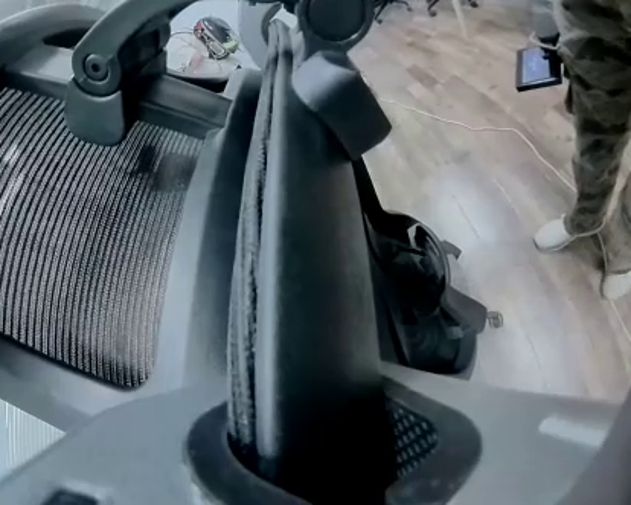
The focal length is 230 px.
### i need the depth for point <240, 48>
Around 155.1 centimeters

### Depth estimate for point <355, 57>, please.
Around 187.1 centimeters

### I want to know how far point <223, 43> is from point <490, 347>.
Around 265.4 centimeters

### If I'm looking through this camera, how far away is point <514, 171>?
Around 78.0 centimeters

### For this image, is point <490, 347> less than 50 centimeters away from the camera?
No

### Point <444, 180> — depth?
Around 101.0 centimeters

